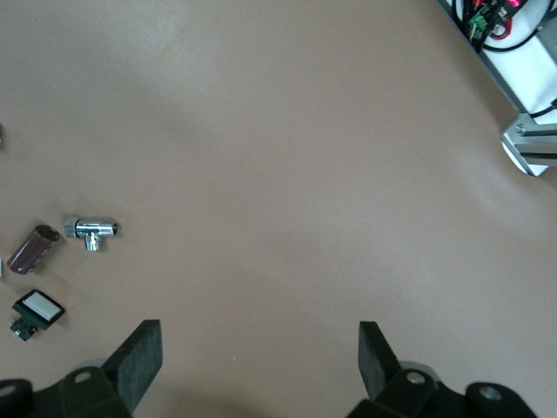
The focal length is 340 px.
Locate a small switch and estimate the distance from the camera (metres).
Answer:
(37,308), 0.431 metres

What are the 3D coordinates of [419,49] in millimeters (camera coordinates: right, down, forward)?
(176, -208, 425)

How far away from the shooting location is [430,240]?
0.475m

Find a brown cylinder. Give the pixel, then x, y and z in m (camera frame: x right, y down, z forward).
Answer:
(35, 248), at (-0.307, 0.045, 0.418)

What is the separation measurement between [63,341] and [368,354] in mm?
490

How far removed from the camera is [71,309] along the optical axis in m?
0.459

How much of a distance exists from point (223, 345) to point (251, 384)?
7.7 cm

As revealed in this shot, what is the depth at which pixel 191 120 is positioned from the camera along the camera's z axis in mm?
423

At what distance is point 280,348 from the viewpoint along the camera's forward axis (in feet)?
1.610

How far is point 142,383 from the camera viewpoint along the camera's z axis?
13.0cm

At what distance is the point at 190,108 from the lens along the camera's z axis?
0.420 meters

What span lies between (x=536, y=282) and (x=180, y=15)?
2.014 feet

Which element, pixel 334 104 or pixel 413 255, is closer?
pixel 334 104

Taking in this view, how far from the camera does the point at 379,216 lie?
1.518 ft

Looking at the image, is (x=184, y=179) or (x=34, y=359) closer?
(x=184, y=179)

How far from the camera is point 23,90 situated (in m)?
0.404

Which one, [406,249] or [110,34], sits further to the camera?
[406,249]

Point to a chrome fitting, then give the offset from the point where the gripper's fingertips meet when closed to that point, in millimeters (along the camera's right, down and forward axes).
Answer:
(91,230), offset (-228, -40, 257)

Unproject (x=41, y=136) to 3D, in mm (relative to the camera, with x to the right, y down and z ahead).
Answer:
(-298, -95, 415)

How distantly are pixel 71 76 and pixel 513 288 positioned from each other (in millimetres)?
667
